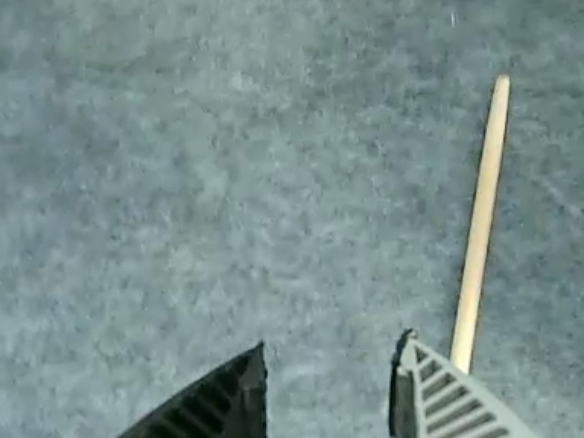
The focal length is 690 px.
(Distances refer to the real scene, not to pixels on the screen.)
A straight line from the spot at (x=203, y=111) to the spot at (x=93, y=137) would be 4 cm long.
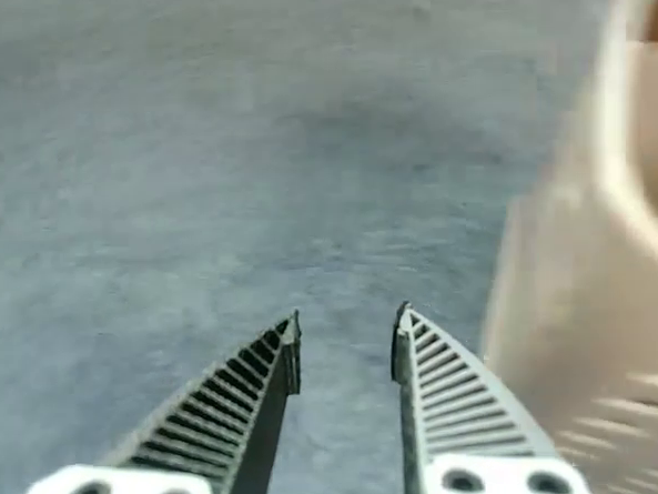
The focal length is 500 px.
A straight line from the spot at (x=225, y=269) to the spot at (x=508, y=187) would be 15 cm long.
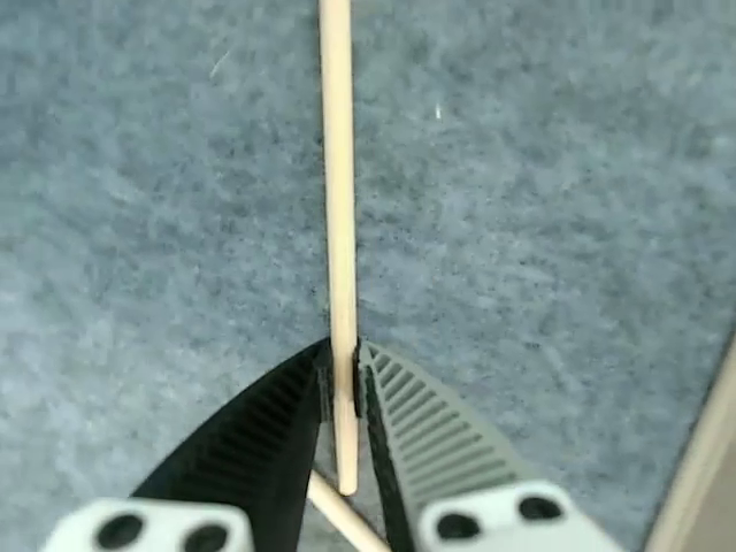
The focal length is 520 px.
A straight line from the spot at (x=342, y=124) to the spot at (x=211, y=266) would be 4 cm long.
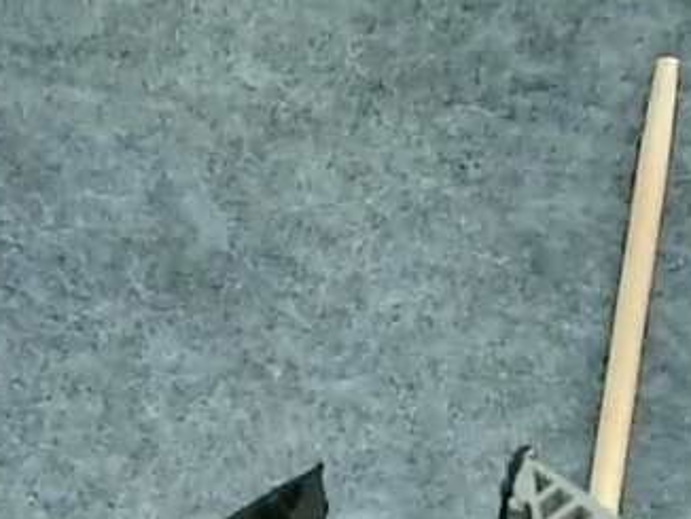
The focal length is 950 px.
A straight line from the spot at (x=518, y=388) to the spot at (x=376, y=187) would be 5 cm long.
